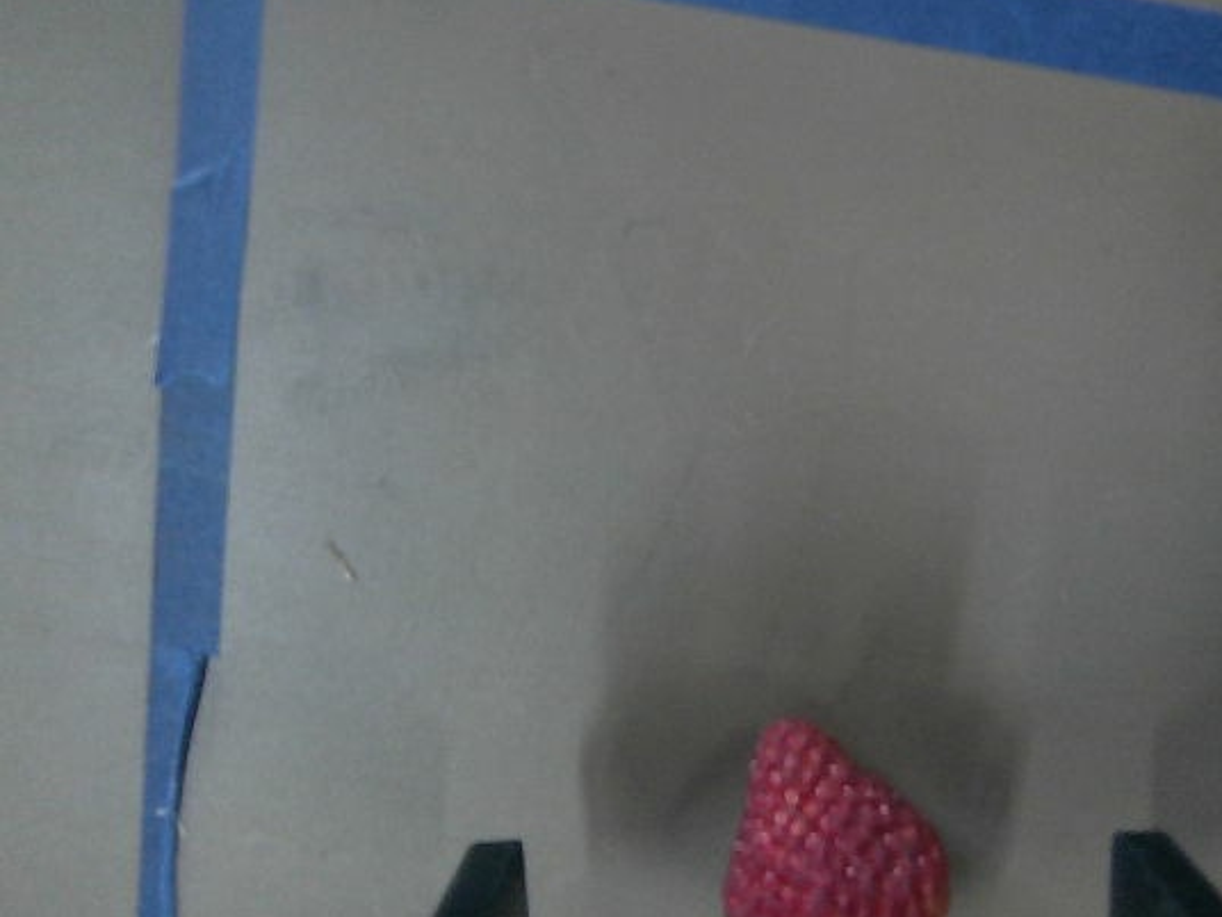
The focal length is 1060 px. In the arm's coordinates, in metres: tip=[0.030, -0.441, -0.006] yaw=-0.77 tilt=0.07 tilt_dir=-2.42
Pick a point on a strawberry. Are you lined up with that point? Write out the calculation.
Strawberry: at (837, 867)
Going straight down, the gripper lands at: (813, 870)
Gap right in the image ≈ 0.002 m
Gap up in the image ≈ 0.012 m
Image right, in the arm's axes = (cos(yaw), sin(yaw)) = (cos(-0.77), sin(-0.77)) = (0.718, -0.696)
Image up, in the arm's axes = (-sin(yaw), cos(yaw)) = (0.696, 0.718)
Move = gap right · image right + gap up · image up = 0.002 · (0.718, -0.696) + 0.012 · (0.696, 0.718) = (0.010, 0.007) m
Goal = tip + move = (0.030, -0.441) + (0.010, 0.007) = (0.040, -0.434) m
Distance to move = √(0.010² + 0.007²) = 0.012 m
Lined up (within 0.02 m)? 0.012 < 0.02, so yes
